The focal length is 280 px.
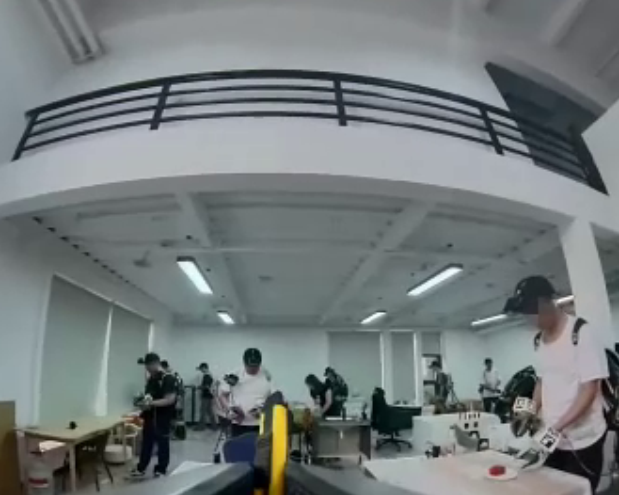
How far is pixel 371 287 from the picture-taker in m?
4.761

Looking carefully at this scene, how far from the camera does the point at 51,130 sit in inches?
85.55

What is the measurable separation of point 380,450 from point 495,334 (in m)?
3.240

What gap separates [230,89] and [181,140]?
2.799ft

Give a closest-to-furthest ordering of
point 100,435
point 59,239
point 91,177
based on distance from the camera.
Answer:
1. point 91,177
2. point 100,435
3. point 59,239

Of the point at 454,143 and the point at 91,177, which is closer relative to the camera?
the point at 91,177

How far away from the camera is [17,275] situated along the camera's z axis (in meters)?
2.072

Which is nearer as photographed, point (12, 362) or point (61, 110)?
point (12, 362)

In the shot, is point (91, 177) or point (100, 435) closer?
point (91, 177)

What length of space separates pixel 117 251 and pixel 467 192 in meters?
3.826

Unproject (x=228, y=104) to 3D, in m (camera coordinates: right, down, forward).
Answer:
(-0.656, -1.258, 2.392)

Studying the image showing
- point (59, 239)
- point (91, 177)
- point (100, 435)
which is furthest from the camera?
point (59, 239)

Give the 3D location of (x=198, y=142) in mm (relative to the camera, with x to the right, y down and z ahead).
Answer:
(-749, -767, 1934)

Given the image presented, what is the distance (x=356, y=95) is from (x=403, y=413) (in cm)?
488.8

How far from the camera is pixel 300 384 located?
4.511 metres

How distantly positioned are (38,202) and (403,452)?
19.280 feet

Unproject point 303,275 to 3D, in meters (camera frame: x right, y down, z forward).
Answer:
(-0.082, 0.419, 4.318)

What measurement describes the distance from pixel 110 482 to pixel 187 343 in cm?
272.4

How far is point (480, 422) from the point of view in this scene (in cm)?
387.8

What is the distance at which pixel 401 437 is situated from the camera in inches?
176.01

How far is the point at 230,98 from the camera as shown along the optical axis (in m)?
2.416

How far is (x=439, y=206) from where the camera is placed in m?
2.754

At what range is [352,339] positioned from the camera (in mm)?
5004
